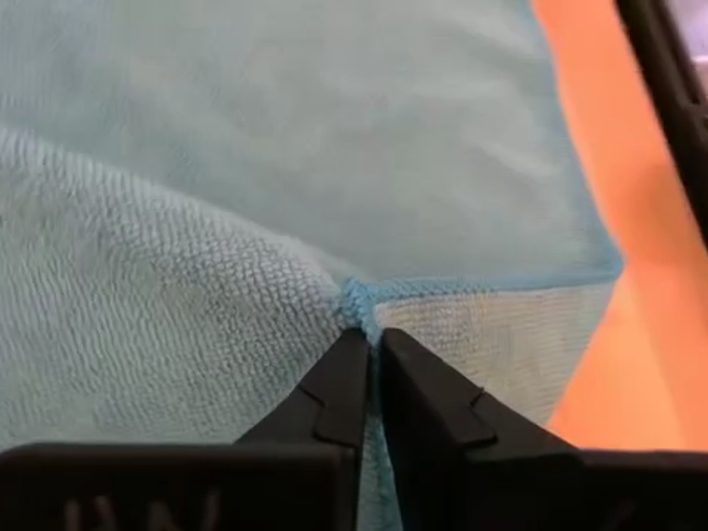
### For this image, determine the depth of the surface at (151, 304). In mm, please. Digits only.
119

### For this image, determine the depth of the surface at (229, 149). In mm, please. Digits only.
149

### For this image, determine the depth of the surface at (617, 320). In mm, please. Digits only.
180

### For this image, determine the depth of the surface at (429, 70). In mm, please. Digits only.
189

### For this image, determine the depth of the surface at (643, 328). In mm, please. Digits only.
183

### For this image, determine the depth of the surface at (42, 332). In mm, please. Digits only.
111

